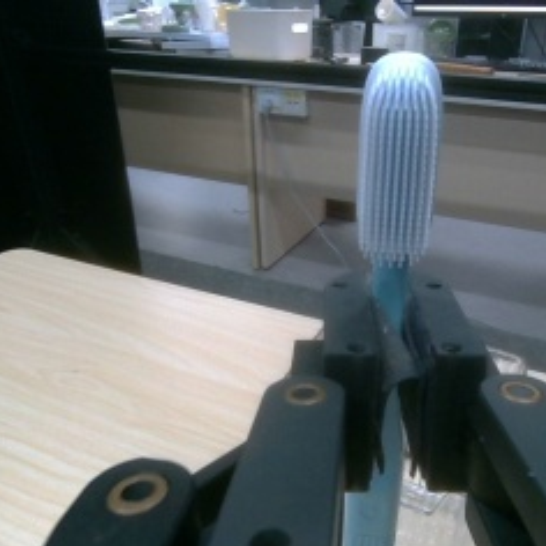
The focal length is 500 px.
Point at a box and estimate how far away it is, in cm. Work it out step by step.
Location: (269, 31)
Edges: (230, 34), (311, 34)
Size in the image = 311 - 230 = 81 px
True size ≈ 24.6 cm
Distance from the camera = focal length × true size / size in the image = 500 × 24.6 / 81 = 151.9 cm
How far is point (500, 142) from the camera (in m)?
1.377
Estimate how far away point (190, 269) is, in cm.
188.6
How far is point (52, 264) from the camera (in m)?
0.580
